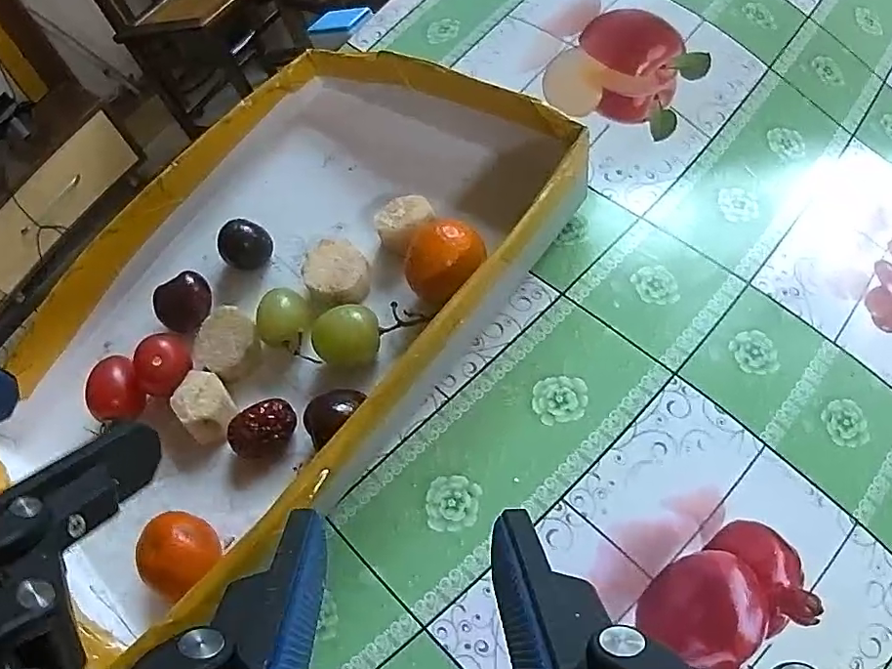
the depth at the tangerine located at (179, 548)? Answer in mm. 211 mm from the camera.
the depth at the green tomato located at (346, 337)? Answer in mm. 242 mm from the camera.
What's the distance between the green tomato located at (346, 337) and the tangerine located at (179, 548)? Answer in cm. I'd say 10.6 cm.
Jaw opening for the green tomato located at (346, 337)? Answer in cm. It measures about 2.9 cm.
